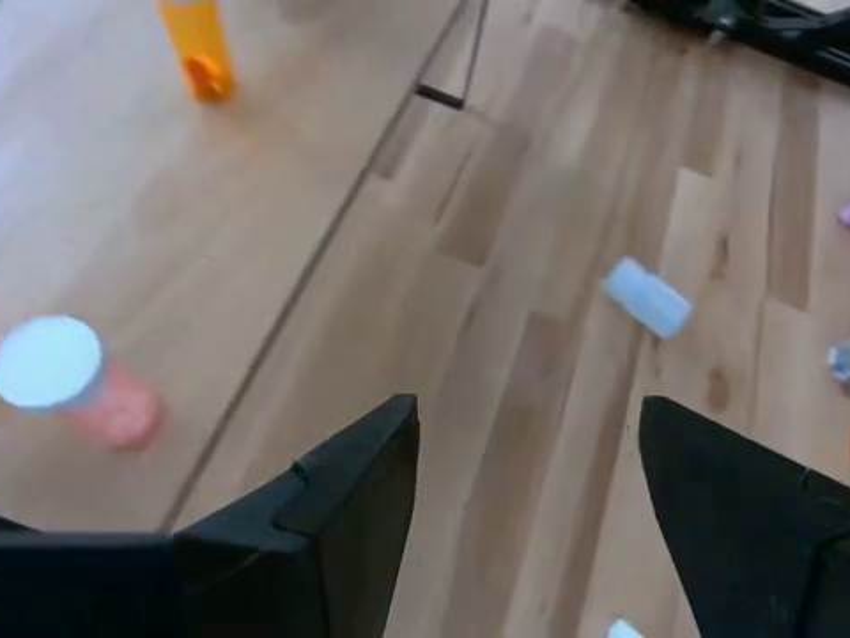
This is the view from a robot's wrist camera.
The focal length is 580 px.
**Question:** Which way — right or left — should the gripper move to line up with the pink-capped vial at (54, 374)?
(A) right
(B) left
**Answer:** B

**Question:** Would moving the gripper ahead by 2 centimeters carry its fingertips past the pink-capped vial?
(A) No
(B) Yes
**Answer:** A

